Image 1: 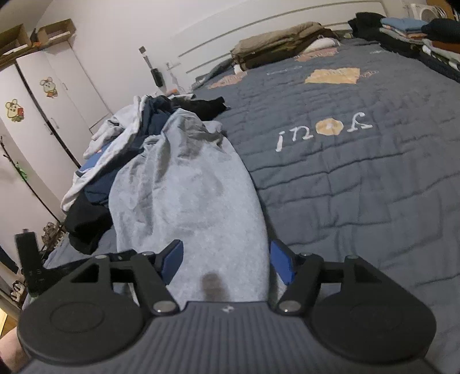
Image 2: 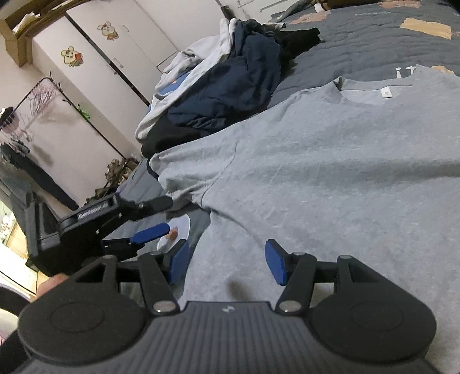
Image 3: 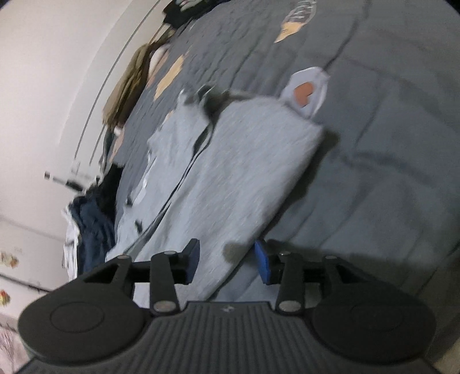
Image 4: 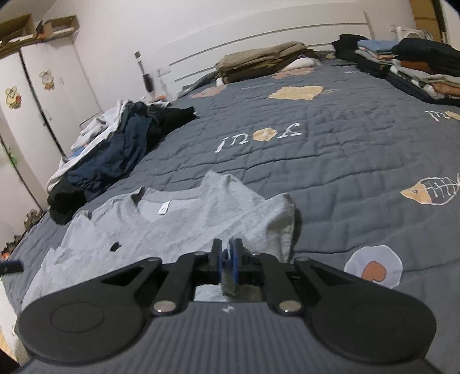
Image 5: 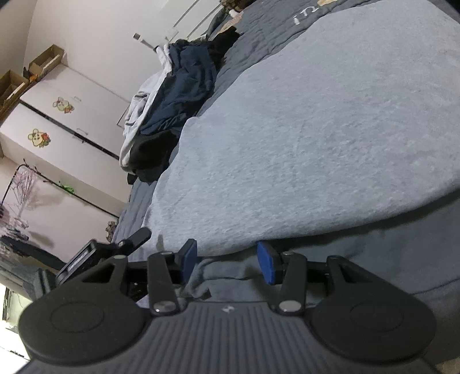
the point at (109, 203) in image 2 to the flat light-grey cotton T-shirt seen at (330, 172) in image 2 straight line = 234 millimeters
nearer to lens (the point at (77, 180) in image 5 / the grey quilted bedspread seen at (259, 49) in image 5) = The grey quilted bedspread seen at (259, 49) in image 5
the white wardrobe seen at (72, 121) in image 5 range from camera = 1602 millimeters
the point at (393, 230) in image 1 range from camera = 180 millimeters
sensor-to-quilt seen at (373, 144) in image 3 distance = 117 millimeters
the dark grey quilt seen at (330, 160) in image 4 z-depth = 322 millimeters
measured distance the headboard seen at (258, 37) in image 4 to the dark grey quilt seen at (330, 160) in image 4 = 1487 millimeters
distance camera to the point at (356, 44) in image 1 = 848 millimeters
